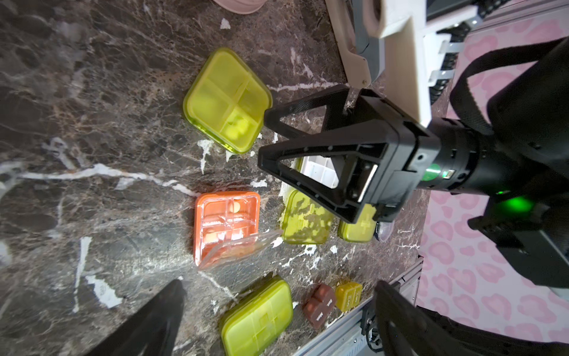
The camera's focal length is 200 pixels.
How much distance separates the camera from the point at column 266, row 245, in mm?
254mm.

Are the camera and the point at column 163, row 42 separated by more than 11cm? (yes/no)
Yes.

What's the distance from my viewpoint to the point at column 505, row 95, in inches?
5.1in.

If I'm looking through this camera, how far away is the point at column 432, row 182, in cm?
15.2cm.

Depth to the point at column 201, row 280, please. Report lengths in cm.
20.9cm.

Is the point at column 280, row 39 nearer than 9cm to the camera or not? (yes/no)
No.

